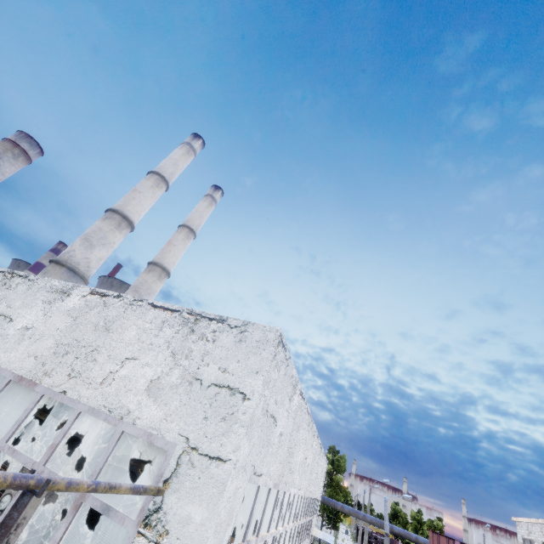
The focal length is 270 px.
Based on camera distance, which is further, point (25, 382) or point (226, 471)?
point (25, 382)

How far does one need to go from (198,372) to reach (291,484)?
7.48 metres

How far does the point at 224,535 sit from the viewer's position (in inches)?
189

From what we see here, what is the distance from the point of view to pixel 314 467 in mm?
16062

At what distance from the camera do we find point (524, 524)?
34375 mm

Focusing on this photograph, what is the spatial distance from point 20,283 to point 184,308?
6.72 meters

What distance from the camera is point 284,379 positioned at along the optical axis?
7.17 meters

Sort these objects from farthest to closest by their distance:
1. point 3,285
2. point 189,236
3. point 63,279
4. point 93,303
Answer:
point 189,236 → point 63,279 → point 3,285 → point 93,303

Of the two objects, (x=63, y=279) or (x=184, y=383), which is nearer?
(x=184, y=383)

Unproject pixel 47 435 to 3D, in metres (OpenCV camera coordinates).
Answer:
(-9.74, 7.09, 11.78)

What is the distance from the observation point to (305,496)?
14531 mm

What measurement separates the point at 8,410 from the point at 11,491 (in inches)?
443

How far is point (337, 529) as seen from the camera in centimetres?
2769

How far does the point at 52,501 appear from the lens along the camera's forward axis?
527 centimetres

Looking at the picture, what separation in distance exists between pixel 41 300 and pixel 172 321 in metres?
5.01

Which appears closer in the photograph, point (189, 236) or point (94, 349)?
point (94, 349)

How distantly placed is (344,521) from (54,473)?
3351cm

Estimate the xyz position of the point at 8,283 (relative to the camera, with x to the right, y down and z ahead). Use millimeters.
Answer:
(-9279, 403, 9562)

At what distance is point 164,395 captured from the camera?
19.1 feet

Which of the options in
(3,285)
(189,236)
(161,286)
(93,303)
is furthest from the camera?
(189,236)

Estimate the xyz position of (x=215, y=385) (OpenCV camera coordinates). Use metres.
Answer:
(-1.20, 2.40, 5.76)

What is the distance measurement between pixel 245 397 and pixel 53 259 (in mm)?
21590

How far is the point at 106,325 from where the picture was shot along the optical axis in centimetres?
741
